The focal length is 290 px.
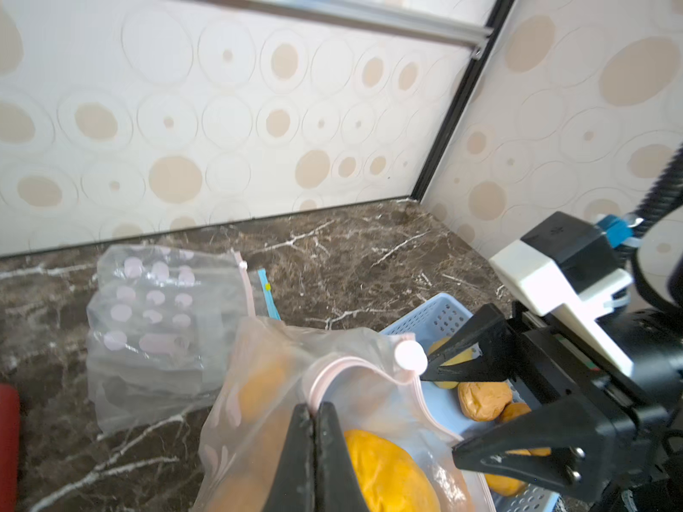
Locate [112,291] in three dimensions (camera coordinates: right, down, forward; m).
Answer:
(-0.326, 0.047, 0.378)

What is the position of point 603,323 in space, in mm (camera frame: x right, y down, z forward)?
(175, 43, 212)

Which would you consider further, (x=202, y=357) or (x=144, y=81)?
(x=144, y=81)

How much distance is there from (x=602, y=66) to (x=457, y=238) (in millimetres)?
435

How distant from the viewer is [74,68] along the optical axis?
0.393 metres

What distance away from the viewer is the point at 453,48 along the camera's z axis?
764mm

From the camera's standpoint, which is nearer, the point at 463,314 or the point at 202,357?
the point at 202,357

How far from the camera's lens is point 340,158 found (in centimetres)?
79.2

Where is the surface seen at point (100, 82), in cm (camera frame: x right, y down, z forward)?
(-38.5, -25.9, 42.0)

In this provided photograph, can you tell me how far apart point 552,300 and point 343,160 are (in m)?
0.697

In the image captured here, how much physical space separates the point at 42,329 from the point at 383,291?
0.595m

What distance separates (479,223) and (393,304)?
1.503ft

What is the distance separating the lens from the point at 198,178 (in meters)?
0.603

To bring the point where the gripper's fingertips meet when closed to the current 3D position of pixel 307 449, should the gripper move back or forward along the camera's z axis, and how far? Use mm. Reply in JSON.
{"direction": "back", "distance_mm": 22}

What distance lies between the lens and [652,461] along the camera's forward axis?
182mm

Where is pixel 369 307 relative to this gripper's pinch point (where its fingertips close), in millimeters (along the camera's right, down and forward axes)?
(63, 49, 499)

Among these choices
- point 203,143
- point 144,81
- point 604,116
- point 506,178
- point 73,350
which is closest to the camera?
point 73,350

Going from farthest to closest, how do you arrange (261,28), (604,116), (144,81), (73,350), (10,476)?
(604,116) → (261,28) → (144,81) → (73,350) → (10,476)

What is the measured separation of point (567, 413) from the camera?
0.176m

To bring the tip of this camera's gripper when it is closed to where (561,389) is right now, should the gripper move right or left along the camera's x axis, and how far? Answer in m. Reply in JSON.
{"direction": "right", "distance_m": 0.147}

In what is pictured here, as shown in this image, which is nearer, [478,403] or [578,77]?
[478,403]

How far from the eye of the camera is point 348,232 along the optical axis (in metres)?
0.757

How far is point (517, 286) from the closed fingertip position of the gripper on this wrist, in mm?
132

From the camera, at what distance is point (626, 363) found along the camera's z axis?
19.1cm

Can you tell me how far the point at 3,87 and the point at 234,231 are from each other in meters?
0.408

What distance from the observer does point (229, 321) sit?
1.487 ft

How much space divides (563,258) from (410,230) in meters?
0.686
